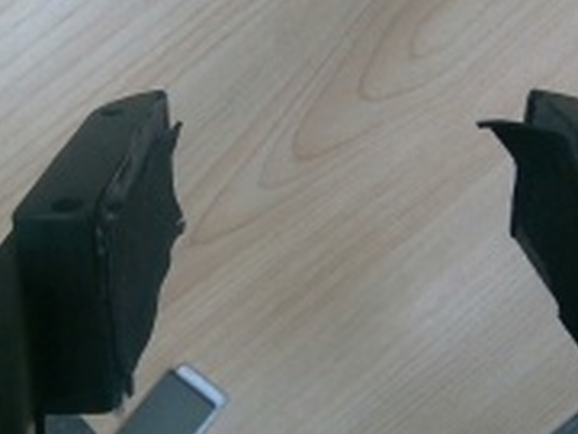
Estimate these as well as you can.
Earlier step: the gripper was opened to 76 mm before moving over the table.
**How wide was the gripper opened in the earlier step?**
76 mm

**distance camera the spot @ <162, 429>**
24.5 centimeters

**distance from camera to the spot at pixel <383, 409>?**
24.4 centimeters

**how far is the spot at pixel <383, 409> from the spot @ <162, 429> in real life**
7.6 centimeters

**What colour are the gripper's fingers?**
Black

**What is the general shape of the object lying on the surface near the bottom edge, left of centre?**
Rectangular with rounded corners

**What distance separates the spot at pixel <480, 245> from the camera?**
23.6 centimeters

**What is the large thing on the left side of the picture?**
It is one of the gripper's own fingers.

